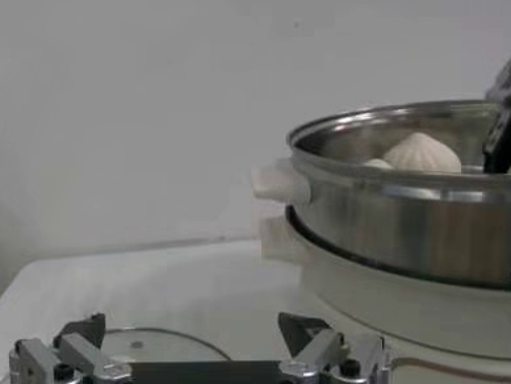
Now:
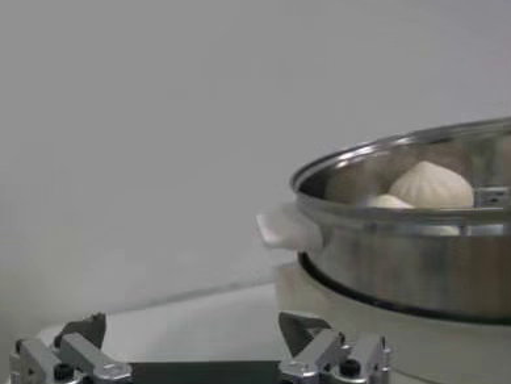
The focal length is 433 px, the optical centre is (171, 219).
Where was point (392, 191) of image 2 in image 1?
[384, 157]
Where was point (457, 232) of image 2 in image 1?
[439, 196]
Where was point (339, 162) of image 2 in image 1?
[337, 125]
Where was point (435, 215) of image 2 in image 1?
[421, 177]
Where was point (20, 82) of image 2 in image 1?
[26, 9]
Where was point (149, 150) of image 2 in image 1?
[151, 95]
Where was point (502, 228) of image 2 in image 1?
[481, 195]
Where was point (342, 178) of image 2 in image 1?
[338, 141]
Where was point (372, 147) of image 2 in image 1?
[371, 114]
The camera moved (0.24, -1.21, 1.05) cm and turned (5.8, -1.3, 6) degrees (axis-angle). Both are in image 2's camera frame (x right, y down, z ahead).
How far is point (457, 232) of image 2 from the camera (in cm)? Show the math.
Same point in image 1: (439, 196)
Lens distortion: small
Corrected for the turn = (439, 196) rotated by (-5.8, 1.3, -6) degrees = (450, 211)
Shift in y = 211 - 232 = -21 px
Pixels from centre = 211 - 219 = -8 px
Depth = (focal length · move down - pixels from centre · move ahead) / shift = (433 · (-1.21) - (-8) · 1.05) / (-21) = (-523.93 - (-8.4)) / (-21) = -515.53 / (-21) = 24.5 cm
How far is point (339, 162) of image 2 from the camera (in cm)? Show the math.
Same point in image 1: (337, 125)
Lens distortion: small
Corrected for the turn = (337, 125) rotated by (-5.8, 1.3, -6) degrees = (337, 152)
Shift in y = 152 - 162 = -10 px
Pixels from centre = 152 - 219 = -67 px
Depth = (focal length · move down - pixels from centre · move ahead) / shift = (433 · (-1.21) - (-67) · 1.05) / (-10) = (-523.93 - (-70.35)) / (-10) = -453.58 / (-10) = 45.4 cm
